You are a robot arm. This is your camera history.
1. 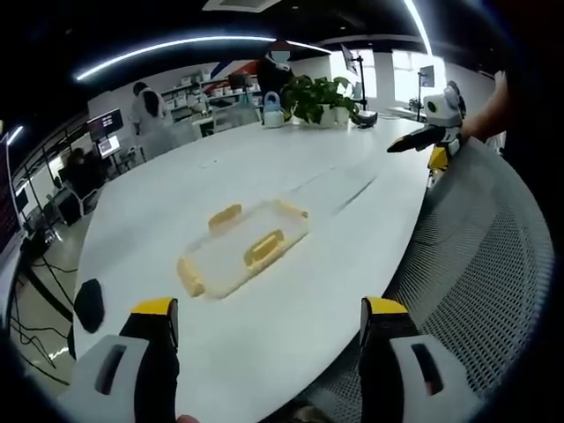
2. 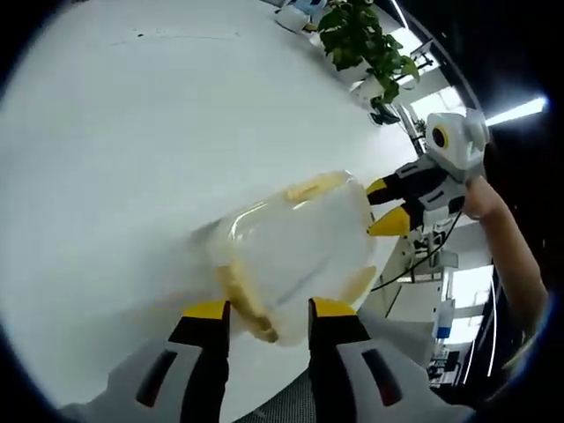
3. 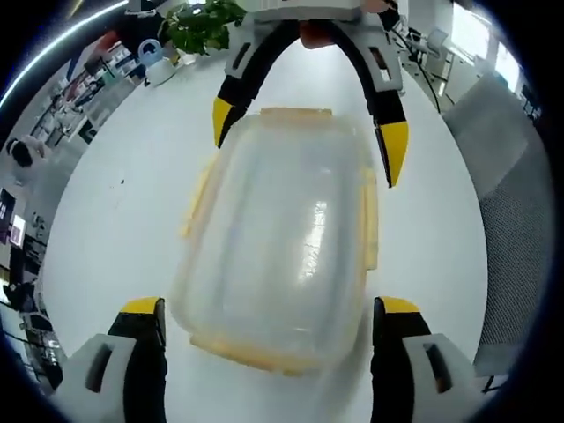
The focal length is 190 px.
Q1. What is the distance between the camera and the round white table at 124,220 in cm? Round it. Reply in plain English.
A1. Roughly 22 centimetres from the viewpoint.

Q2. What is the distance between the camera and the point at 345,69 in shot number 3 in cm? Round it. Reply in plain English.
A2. Close to 30 centimetres.

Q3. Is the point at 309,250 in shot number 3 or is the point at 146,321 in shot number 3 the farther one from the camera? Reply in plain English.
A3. The point at 309,250 in shot number 3 is further.

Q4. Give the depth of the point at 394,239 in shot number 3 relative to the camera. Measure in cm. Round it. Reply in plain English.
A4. It's about 15 centimetres away.

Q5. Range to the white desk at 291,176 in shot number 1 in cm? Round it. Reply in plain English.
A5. 42 centimetres from the camera.

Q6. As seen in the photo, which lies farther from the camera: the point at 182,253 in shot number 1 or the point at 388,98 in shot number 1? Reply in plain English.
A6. That's the point at 388,98 in shot number 1.

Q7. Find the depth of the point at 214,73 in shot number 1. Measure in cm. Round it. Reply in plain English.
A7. Looks like 412 centimetres.

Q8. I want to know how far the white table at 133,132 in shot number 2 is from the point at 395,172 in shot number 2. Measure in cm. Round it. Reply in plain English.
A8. My estimate is 32 centimetres.

